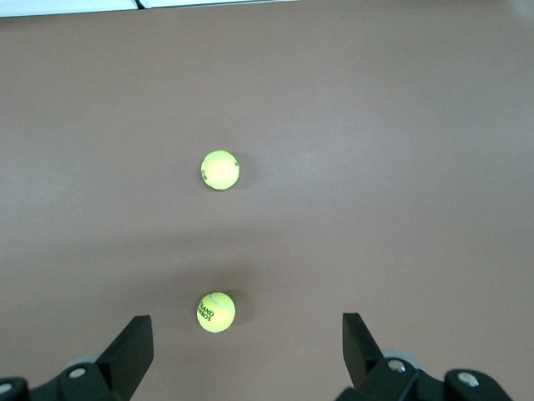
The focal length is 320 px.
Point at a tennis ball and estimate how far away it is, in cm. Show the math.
Pixel: (215, 312)
Endpoints: (216, 292), (216, 332)
Size in the image = 332 - 292 = 40 px
Physical size ~ 6.5 cm
Distance = focal length * physical size / size in the image = 320 * 6.5 / 40 = 52.0 cm
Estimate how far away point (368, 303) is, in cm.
61.5
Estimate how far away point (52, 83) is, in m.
0.587
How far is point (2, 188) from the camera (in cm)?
59.4
